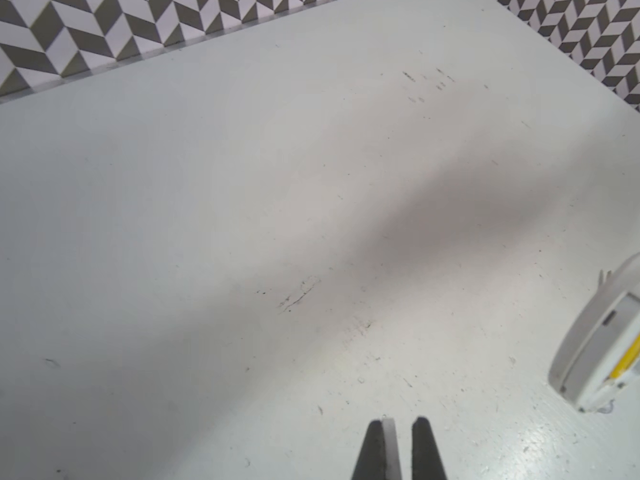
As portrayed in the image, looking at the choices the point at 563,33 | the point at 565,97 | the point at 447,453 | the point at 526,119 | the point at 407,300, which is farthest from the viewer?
the point at 563,33

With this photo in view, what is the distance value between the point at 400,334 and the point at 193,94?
11.97 inches

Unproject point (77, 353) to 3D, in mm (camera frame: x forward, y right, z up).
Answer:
(249, -154, -71)

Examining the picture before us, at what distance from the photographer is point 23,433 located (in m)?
0.227

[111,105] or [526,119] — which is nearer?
[111,105]

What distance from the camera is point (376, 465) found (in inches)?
2.80

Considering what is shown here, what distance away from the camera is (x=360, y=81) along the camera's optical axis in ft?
1.334

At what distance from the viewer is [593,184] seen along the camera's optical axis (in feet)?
1.175

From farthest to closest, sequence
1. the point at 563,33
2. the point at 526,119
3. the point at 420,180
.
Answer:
the point at 563,33, the point at 526,119, the point at 420,180

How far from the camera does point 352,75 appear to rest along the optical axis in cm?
41.0

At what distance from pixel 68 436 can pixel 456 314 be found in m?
0.277

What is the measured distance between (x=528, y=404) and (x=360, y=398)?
0.460 ft

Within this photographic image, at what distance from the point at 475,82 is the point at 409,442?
0.434 m

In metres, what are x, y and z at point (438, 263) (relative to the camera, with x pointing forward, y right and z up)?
(0.291, 0.115, -0.022)

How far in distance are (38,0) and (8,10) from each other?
0.021 m

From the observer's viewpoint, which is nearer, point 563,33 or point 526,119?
point 526,119

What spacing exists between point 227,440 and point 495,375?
0.206 m

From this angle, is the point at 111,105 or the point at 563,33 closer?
the point at 111,105

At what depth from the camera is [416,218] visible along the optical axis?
12.39 inches

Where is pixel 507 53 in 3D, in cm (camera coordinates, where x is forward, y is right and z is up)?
(47.3, 29.7, 27.7)

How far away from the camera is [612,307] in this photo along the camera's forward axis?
0.244 ft

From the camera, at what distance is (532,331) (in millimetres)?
263

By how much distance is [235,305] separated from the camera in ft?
0.873
